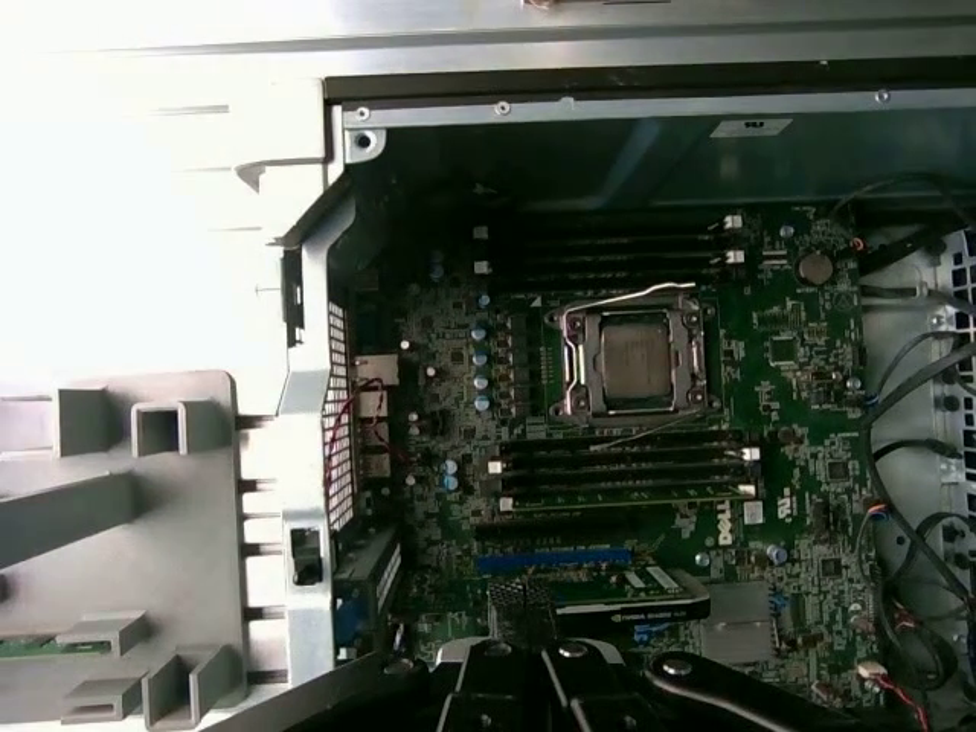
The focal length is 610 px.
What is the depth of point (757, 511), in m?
0.361
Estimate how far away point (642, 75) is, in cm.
21.3
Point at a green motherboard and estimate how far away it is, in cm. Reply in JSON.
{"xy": [676, 517], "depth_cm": 36.0}
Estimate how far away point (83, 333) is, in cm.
37.6
